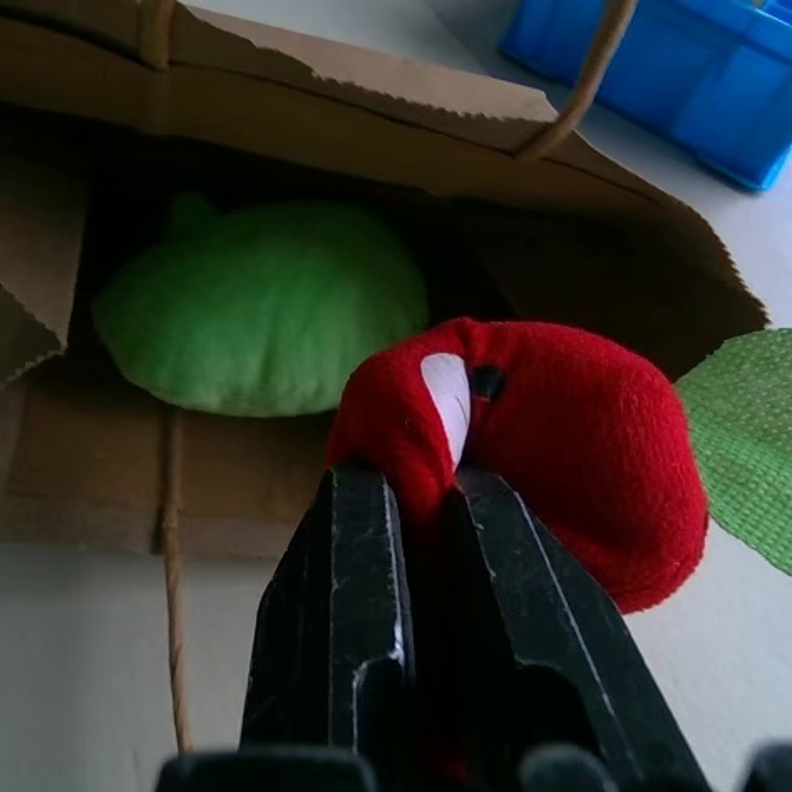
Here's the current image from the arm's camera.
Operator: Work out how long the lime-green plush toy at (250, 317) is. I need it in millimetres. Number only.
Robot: 94
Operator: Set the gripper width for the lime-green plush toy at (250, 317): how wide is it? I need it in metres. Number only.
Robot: 0.063
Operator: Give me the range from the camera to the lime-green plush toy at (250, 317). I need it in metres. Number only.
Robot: 0.175
